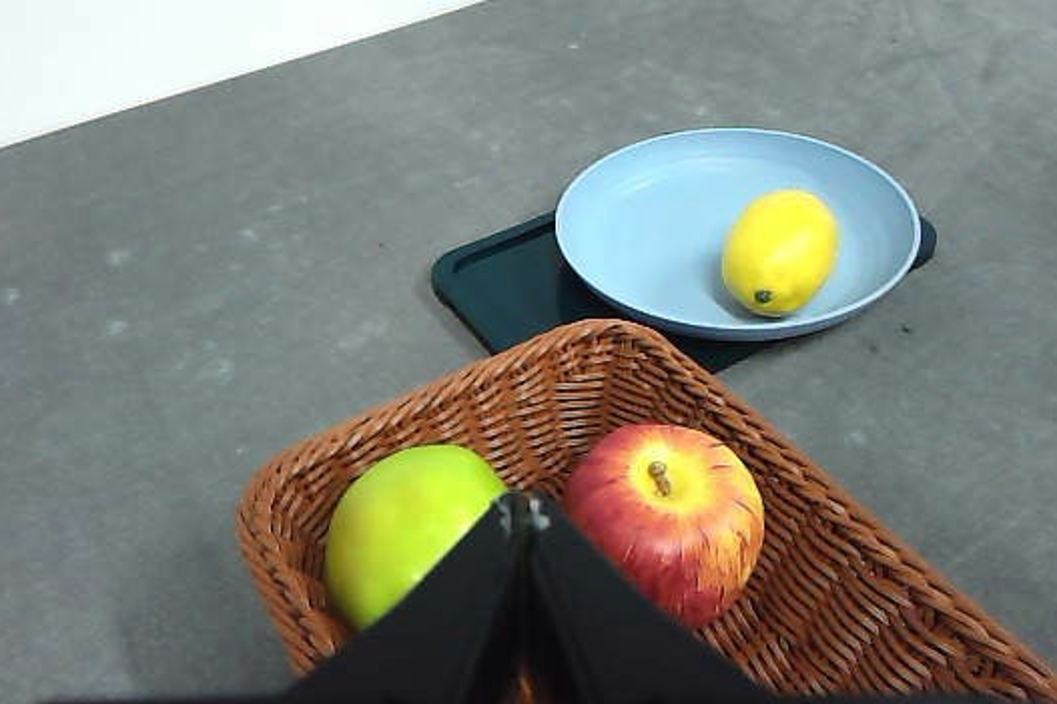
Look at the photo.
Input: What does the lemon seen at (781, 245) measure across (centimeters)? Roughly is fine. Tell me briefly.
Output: Edge to edge, the lemon seen at (781, 245) spans 5 centimeters.
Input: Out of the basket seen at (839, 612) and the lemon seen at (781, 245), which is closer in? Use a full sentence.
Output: Measured from the camera, the closer of the basket seen at (839, 612) and the lemon seen at (781, 245) is the basket.
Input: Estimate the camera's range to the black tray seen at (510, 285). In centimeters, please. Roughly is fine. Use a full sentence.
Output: Measured from the camera, the black tray seen at (510, 285) is 53 centimeters away.
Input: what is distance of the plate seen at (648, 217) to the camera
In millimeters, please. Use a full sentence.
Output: The plate seen at (648, 217) lies at roughly 570 millimeters from the camera.
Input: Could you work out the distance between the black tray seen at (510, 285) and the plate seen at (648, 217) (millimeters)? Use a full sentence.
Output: The black tray seen at (510, 285) and the plate seen at (648, 217) are 104 millimeters apart.
